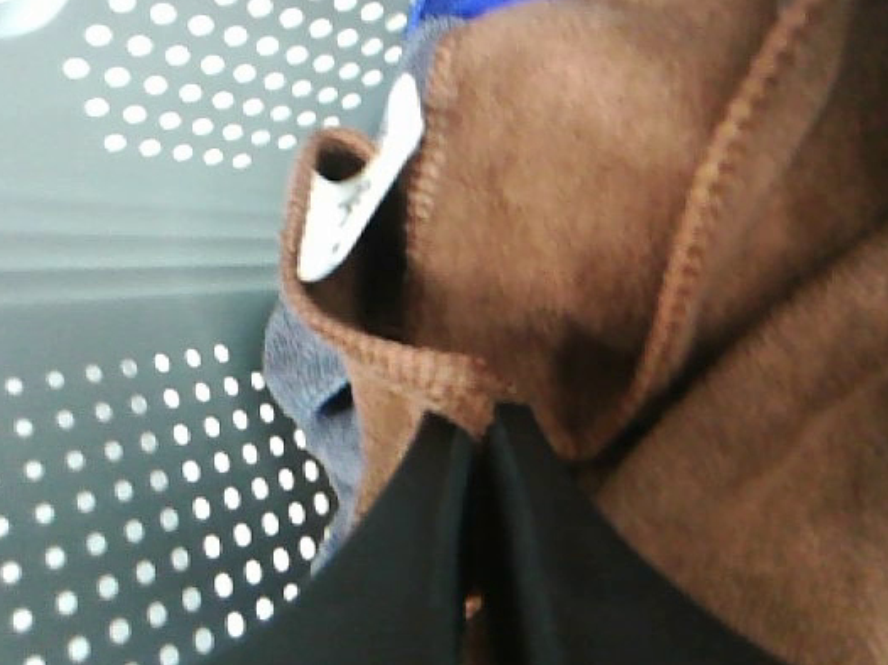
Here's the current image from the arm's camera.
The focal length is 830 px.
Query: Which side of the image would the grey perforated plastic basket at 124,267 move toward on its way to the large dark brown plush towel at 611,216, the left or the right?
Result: right
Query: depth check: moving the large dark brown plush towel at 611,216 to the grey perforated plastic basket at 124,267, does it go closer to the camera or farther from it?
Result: farther
